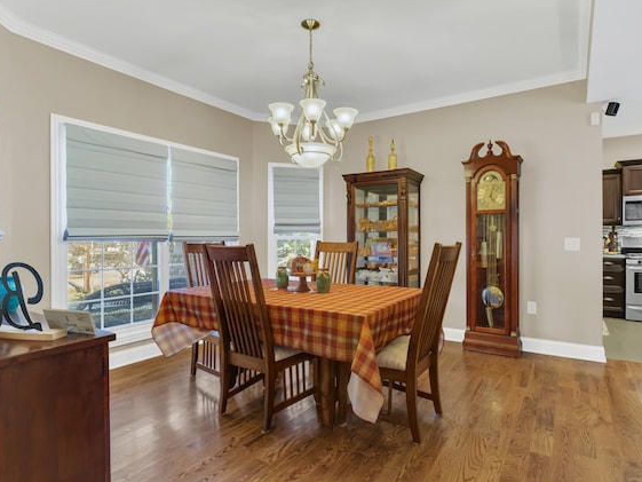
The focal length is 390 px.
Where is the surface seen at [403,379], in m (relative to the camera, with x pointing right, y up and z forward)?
(0.44, -0.74, 2.08)

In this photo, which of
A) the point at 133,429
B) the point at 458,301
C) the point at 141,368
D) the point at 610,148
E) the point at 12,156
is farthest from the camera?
the point at 610,148

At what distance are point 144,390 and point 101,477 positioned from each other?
1677 millimetres

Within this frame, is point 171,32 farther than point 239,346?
Yes

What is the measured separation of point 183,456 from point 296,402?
70 cm

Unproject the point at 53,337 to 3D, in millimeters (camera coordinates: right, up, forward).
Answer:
(-838, -301, 1258)

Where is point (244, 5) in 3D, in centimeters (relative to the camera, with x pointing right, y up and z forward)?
(-49, 151, 254)

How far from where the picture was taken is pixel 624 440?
2.08 m

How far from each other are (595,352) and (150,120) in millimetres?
4518

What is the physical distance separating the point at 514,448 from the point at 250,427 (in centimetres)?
145

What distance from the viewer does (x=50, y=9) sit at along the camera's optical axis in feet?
8.72

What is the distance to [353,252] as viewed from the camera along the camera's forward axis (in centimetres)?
330

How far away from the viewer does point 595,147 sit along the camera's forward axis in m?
3.40

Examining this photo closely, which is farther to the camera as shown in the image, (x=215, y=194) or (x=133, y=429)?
(x=215, y=194)

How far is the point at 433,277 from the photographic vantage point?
1.96 meters

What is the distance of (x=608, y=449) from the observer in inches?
78.8

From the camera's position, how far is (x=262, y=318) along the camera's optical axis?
2.14 meters

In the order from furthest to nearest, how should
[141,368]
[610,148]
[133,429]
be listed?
[610,148], [141,368], [133,429]

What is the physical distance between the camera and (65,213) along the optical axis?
3085mm

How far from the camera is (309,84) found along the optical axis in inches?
107

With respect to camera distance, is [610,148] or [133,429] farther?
[610,148]

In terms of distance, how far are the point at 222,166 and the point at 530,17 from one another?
3092 millimetres

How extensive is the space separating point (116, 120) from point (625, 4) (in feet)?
11.8
